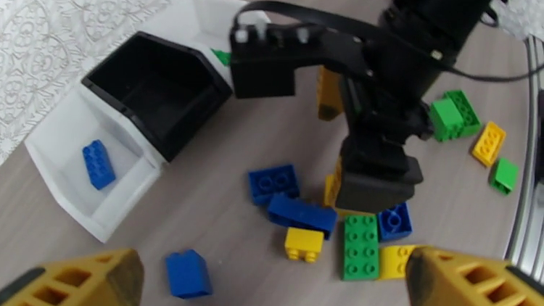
**If you cut the photo vertically between the yellow brick located at (303,244) and the square blue brick located at (394,220), would the square blue brick located at (394,220) be on the left-hand piece?
[A] no
[B] yes**
A

**Which vertical edge of the frame is the closest one to the blue lego located at (99,169), left or right?
[A] right
[B] left**
B

**A tool is carried from the square blue brick located at (394,220) straight over to the yellow brick located at (303,244). Does it head left or right in the picture?
[A] right
[B] left**
B

**Measuring distance in pixels from the image's bottom edge, which of the blue lego located at (99,169) or the yellow brick located at (303,244) is farther?
[A] the blue lego
[B] the yellow brick**
A

